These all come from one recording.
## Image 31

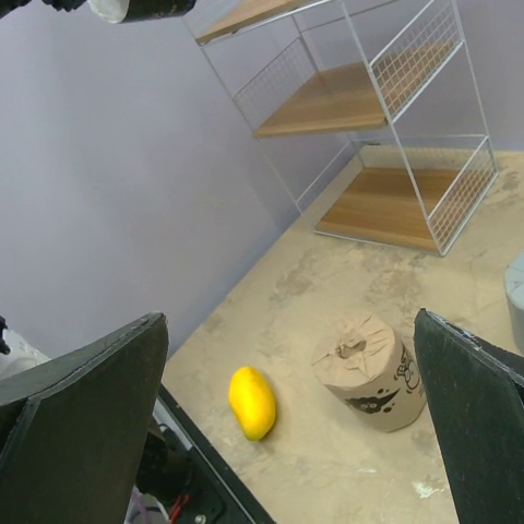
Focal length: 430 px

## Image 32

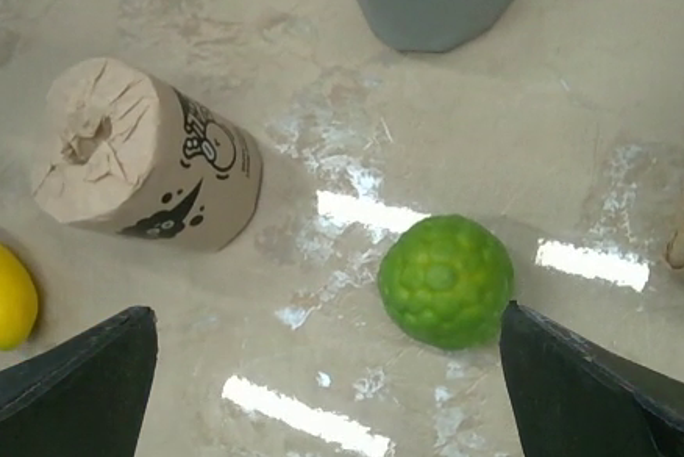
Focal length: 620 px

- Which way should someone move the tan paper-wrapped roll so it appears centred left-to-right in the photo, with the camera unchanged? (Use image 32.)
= right
